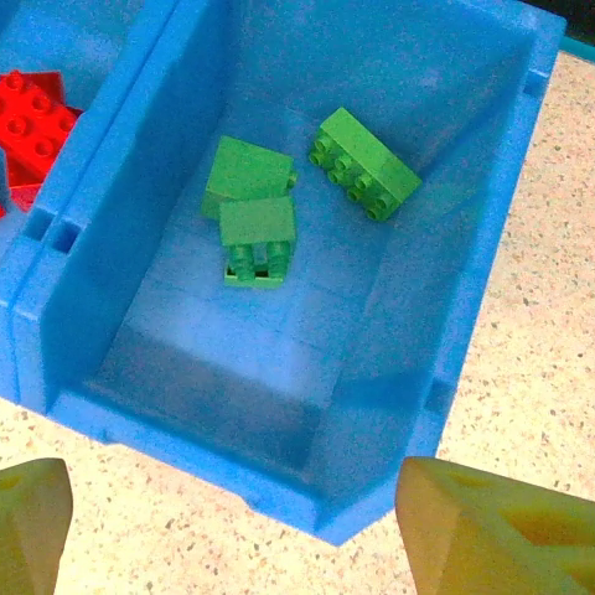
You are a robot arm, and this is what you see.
Edge to edge, how wide is the green brick near x=355, y=160? (Unit: m) Answer: 0.033
What is the longest dimension of the green brick near x=355, y=160? (Unit: m) Answer: 0.063
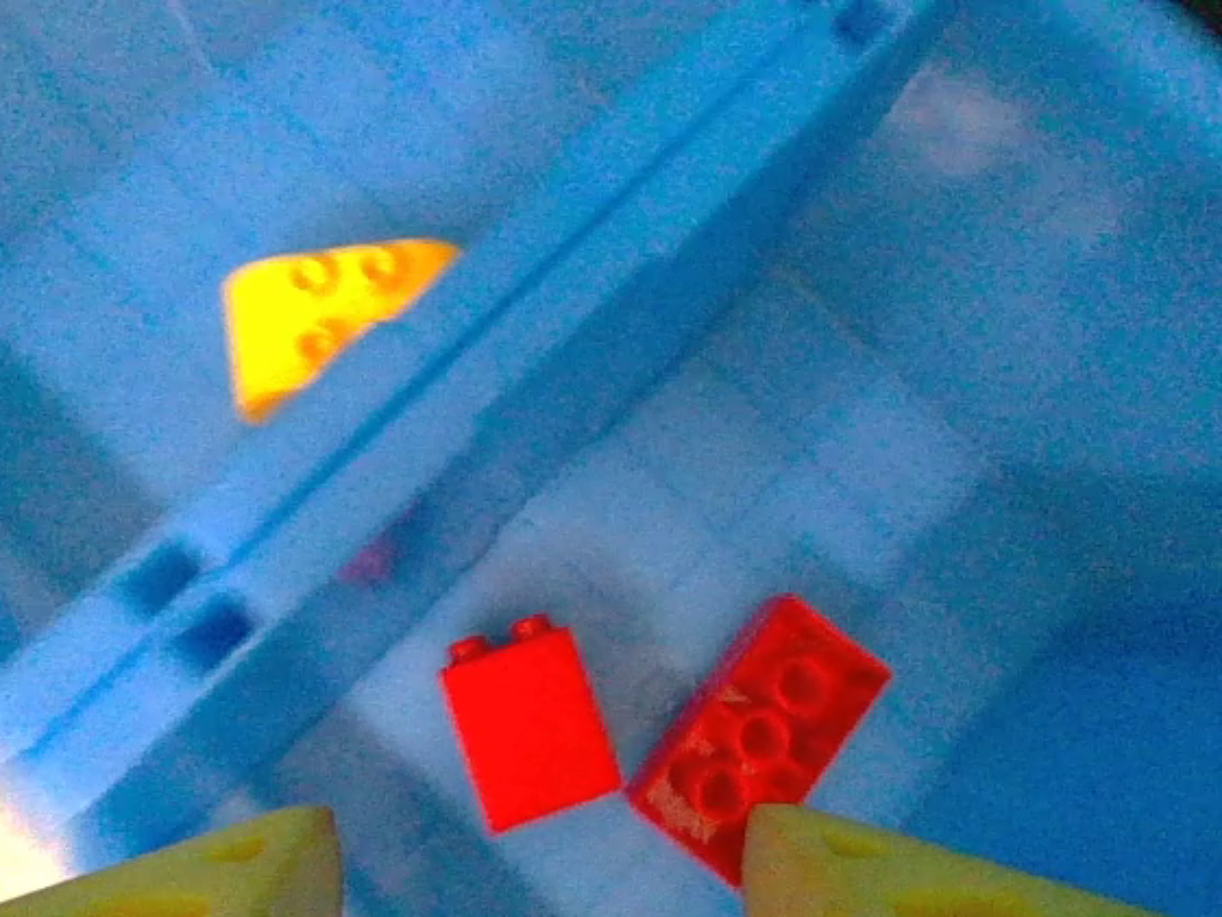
Edge to edge, how wide is the small red lego near x=793, y=687? (Unit: m) Answer: 0.035
What is the longest dimension of the small red lego near x=793, y=687? (Unit: m) Answer: 0.065
